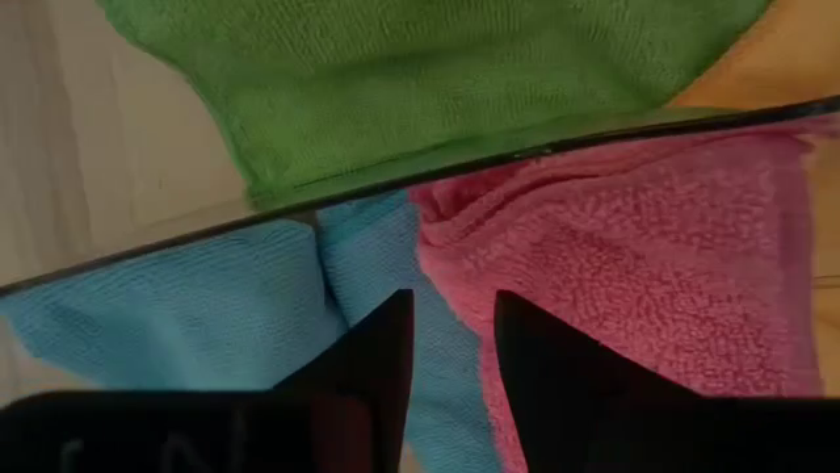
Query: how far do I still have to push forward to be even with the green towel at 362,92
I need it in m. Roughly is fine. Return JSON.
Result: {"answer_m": 0.05}
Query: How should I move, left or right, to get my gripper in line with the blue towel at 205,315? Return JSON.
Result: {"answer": "left"}
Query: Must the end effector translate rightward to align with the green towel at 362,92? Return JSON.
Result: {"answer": false}
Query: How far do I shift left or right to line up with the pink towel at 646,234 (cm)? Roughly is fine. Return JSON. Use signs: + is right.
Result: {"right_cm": 6}
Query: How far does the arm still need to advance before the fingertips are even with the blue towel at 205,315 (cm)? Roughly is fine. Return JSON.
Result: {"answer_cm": 4}
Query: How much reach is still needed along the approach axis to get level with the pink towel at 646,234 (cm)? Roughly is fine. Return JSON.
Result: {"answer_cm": 3}
